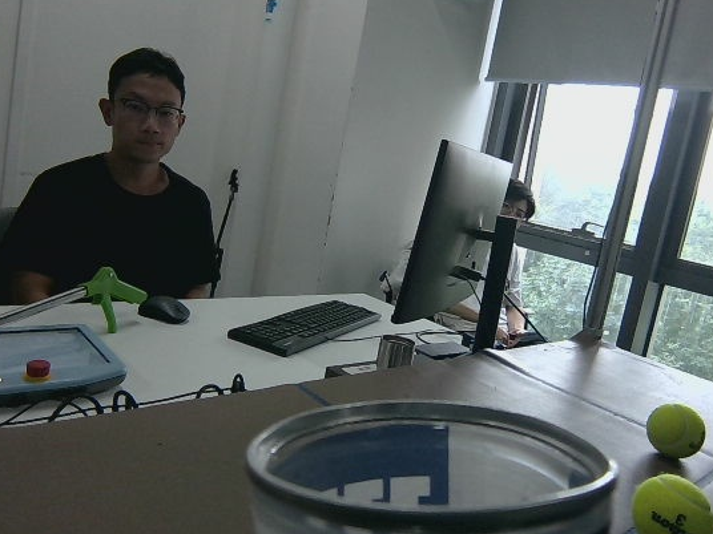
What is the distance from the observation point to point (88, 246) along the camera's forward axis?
1516 millimetres

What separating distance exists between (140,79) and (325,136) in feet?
3.616

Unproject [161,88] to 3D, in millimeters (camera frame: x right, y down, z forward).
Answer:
(-468, -430, 1488)

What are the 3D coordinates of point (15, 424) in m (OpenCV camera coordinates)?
(-0.425, 0.196, 0.783)

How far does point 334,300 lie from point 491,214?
0.501 m

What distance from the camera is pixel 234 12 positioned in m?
2.760

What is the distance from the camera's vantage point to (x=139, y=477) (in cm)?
53.2

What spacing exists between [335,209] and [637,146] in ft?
4.671

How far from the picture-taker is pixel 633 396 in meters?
0.999

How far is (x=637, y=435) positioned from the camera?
0.830 metres

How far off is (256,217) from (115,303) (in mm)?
1454

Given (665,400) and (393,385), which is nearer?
(393,385)

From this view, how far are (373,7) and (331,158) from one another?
23.61 inches

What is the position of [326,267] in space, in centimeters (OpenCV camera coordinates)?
(-12.4, 0.2, 256.8)

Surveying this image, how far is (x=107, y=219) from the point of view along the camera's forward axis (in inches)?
60.60

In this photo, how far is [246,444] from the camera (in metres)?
0.619

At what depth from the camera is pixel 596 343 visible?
130.5 centimetres

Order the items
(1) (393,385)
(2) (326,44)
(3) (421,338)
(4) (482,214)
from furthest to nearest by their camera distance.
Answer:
1. (2) (326,44)
2. (3) (421,338)
3. (4) (482,214)
4. (1) (393,385)

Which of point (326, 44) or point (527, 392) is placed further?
point (326, 44)

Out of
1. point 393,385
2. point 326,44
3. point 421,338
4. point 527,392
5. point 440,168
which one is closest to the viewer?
point 393,385

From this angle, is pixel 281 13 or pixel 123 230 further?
pixel 281 13

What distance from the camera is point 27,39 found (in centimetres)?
225.4

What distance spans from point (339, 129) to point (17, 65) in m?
1.197
